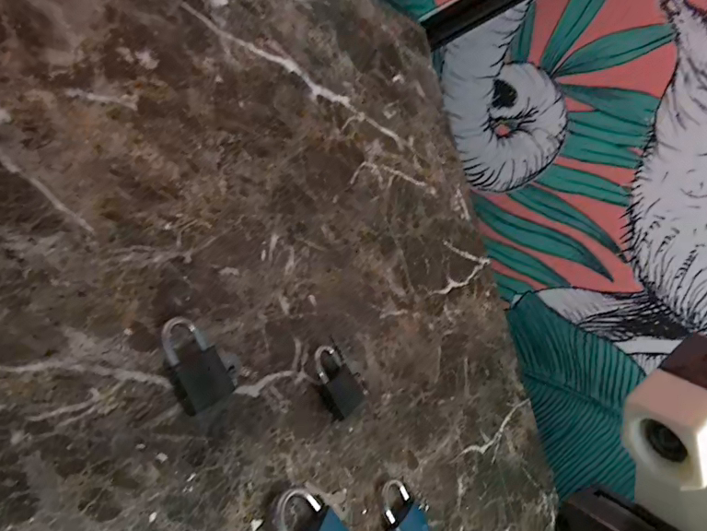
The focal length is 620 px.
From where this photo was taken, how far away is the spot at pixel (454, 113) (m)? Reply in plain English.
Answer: The spot at pixel (454, 113) sits about 0.905m away.
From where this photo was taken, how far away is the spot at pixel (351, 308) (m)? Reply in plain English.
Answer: The spot at pixel (351, 308) sits about 0.528m away.
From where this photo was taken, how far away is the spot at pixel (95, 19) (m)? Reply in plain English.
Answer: The spot at pixel (95, 19) sits about 0.430m away.
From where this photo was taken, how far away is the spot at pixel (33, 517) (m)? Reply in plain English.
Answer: The spot at pixel (33, 517) sits about 0.305m away.
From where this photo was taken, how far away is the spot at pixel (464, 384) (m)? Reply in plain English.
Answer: The spot at pixel (464, 384) sits about 0.636m away.
